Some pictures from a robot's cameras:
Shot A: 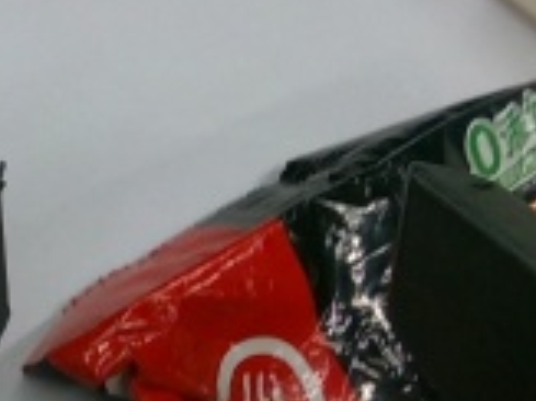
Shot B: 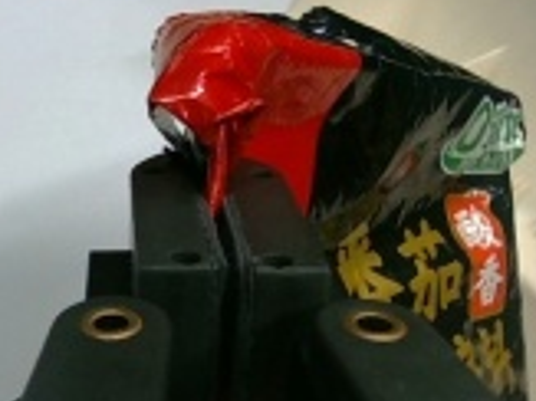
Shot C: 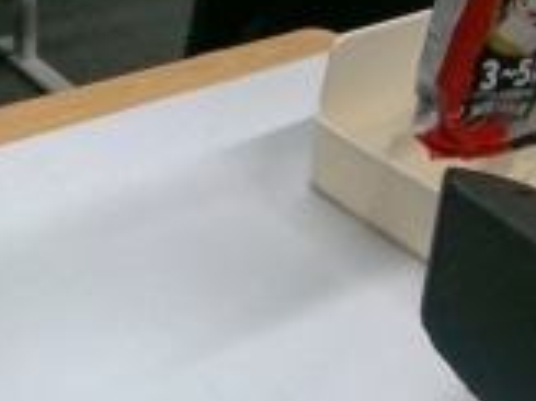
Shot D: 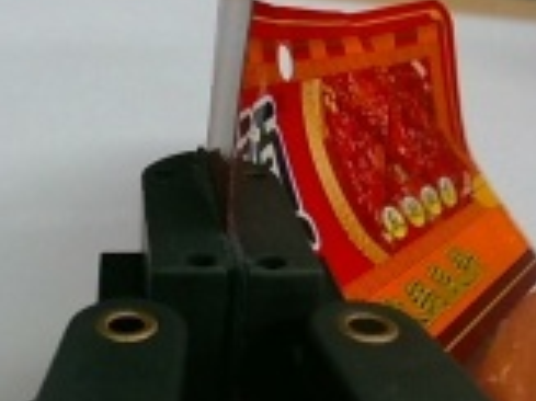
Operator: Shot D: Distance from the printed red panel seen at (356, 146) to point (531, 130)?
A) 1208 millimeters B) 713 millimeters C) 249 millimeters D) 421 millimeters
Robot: C
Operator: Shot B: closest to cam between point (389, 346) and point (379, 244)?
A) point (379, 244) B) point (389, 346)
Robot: B
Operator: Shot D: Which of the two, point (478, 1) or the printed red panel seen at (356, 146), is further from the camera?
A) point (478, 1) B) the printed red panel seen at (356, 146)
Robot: A
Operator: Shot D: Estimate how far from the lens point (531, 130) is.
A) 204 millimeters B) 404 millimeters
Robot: B
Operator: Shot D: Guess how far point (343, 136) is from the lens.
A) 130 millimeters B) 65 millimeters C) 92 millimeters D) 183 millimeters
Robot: D
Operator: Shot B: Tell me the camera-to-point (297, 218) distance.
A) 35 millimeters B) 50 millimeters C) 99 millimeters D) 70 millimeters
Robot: C
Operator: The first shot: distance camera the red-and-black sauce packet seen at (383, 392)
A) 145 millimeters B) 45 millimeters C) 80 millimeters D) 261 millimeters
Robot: A
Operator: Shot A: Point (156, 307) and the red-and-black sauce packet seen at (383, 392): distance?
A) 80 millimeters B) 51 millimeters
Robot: B
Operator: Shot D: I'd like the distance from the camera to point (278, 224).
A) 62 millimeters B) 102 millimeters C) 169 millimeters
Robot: B
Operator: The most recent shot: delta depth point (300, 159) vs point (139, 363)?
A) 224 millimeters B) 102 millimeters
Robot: B
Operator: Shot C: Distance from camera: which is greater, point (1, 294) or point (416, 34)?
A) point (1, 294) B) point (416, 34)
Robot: B
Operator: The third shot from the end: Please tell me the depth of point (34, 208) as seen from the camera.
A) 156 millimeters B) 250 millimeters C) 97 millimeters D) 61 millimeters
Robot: B
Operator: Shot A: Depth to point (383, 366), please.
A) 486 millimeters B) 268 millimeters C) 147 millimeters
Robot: C
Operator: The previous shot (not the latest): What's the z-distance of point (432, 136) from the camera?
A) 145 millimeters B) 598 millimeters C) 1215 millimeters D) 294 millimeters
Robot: D
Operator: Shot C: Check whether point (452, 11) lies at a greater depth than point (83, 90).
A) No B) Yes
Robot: A
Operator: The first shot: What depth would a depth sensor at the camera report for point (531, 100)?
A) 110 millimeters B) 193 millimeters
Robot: B
